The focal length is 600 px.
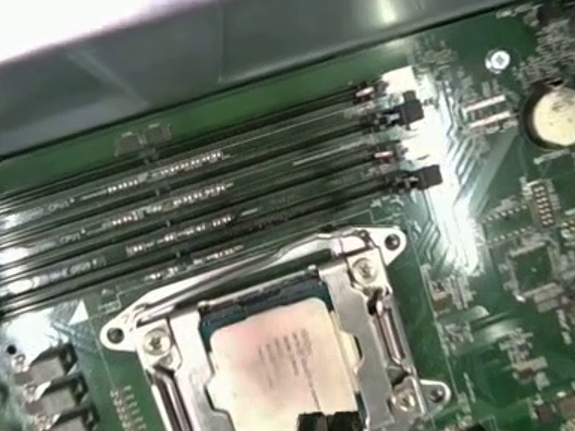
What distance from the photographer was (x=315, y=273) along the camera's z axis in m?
0.191

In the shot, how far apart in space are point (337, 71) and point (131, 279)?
0.307 ft

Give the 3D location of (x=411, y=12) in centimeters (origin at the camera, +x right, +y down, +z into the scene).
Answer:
(3.4, -5.6, 16.2)

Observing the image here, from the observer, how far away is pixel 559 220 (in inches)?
8.11

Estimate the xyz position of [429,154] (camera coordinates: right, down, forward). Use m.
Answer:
(0.047, -0.020, 0.196)

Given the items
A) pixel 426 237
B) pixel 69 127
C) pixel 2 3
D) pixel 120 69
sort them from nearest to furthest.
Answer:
pixel 2 3, pixel 120 69, pixel 69 127, pixel 426 237

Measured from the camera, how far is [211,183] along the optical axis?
0.617ft

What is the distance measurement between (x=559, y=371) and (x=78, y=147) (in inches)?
7.14

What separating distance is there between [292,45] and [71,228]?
0.089 metres

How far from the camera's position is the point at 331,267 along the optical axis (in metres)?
0.191

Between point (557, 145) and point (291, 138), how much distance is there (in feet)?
0.298

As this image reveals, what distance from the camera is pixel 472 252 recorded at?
8.00 inches

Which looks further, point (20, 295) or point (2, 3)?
point (20, 295)

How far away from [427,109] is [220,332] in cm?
9.9

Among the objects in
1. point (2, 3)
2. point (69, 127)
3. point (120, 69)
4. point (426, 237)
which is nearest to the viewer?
point (2, 3)

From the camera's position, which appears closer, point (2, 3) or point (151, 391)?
point (2, 3)

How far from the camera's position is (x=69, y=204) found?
0.184 m

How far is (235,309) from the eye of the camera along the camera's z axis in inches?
7.44

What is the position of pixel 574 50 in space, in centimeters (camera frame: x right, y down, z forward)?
(9.8, -5.7, 20.1)

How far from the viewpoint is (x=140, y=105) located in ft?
0.584

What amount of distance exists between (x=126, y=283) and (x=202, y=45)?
0.098 meters

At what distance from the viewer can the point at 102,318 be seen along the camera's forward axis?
0.190 metres
